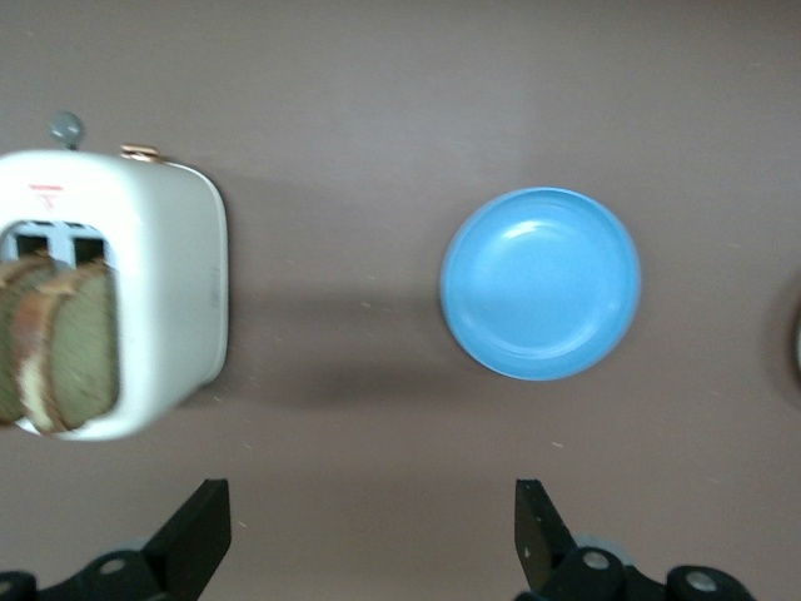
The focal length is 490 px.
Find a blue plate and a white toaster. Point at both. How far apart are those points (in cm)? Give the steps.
Blue plate: pixel (542, 283), depth ≈ 51.1 cm
White toaster: pixel (163, 288), depth ≈ 37.8 cm
Gap in the image plane ≈ 33.4 cm
Depth gap = 51.1 - 37.8 = 13.3 cm
Total distance = sqrt(gap in the image plane^2 + depth gap^2) = sqrt(33.4^2 + 13.3^2) = 36.0 cm
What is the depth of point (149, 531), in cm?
57.7
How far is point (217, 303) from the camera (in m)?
0.49
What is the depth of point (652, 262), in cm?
51.5
